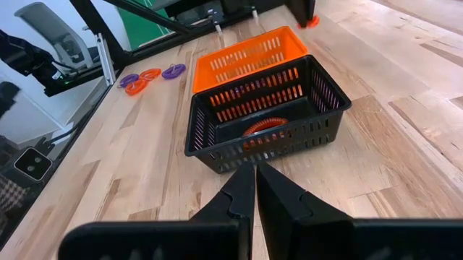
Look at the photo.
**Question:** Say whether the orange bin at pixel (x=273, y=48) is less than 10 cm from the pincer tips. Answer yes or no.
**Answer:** no

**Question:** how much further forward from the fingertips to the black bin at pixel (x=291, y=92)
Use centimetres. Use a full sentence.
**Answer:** The fingertips would draw level with the black bin at pixel (x=291, y=92) after a forward move of 20.1 cm.

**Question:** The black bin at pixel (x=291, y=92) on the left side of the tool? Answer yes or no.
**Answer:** no

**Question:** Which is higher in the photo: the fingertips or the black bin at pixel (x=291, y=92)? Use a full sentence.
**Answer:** In the photo, the black bin at pixel (x=291, y=92) appears higher than the fingertips.

